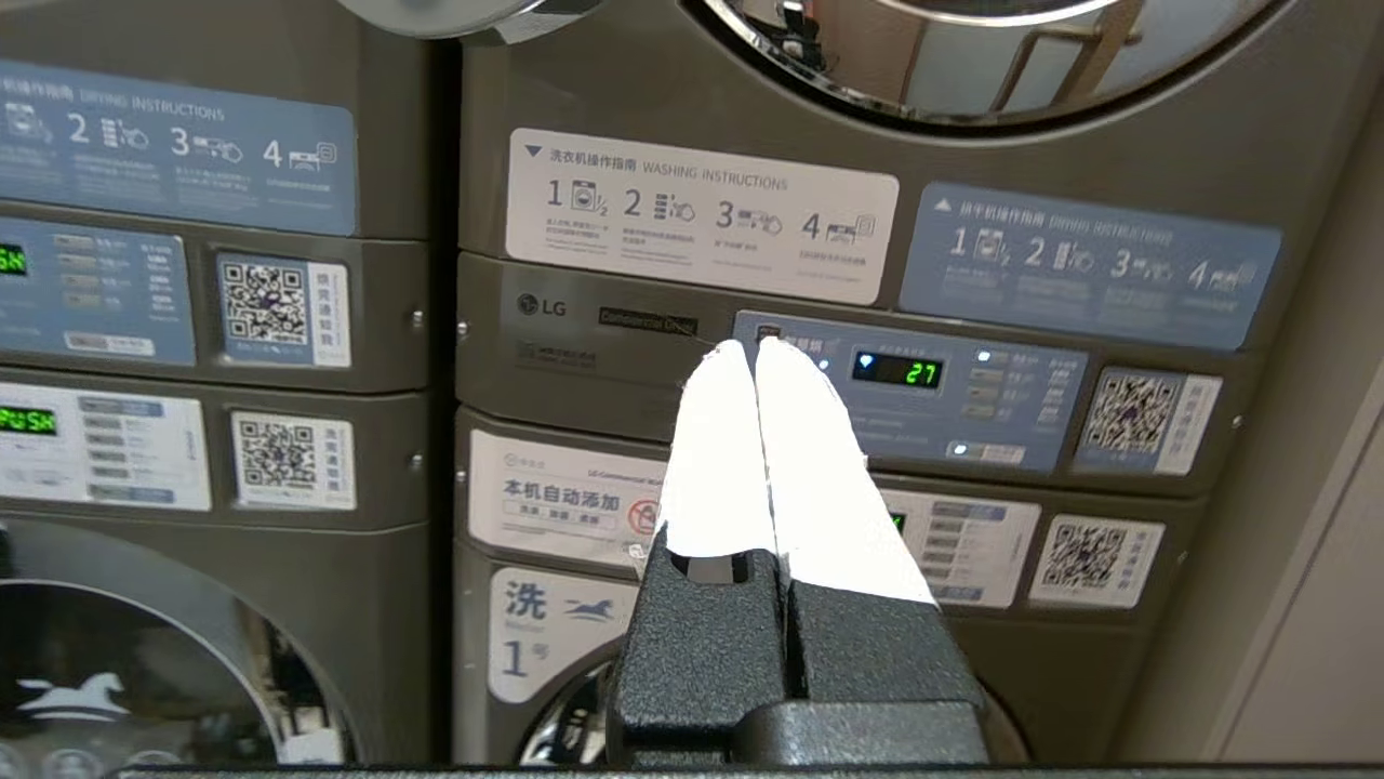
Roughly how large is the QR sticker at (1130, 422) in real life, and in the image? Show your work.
Actual size ≈ 6.5 cm
Endpoints: (1128, 451), (1135, 375)
Apparent size = √((1135 - 1128)² + (451 - 375)²) = 76 px
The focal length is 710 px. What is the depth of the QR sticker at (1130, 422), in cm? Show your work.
Depth = focal length · actual size / apparent size = 710 · 6.5 / 76 = 60.7 cm
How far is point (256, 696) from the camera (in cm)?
68.2
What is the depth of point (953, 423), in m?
0.56
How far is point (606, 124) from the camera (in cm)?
49.9
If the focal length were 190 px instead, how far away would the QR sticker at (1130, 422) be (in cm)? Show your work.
Depth = focal length · actual size / apparent size = 190 · 6.5 / 76 = 16.2 cm
